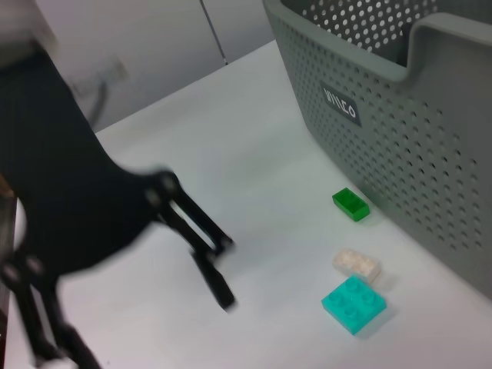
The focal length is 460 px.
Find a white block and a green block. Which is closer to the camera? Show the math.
White block: pixel (355, 265), depth ≈ 34.5 cm
Green block: pixel (351, 204), depth ≈ 38.7 cm
Depths: 34.5 < 38.7
Closer to the camera: white block
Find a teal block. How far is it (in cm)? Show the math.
Pixel: (354, 305)
Edge pixels: (339, 285), (369, 321)
Size in pixels = sqrt((369 - 339)^2 + (321 - 285)^2) = 47 px
Physical size ≈ 3.2 cm
Depth = focal length * physical size / size in pixels = 460 * 3.2 / 47 = 31.3 cm
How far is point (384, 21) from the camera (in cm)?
52.0
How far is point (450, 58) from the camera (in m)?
0.190
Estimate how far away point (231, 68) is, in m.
0.698
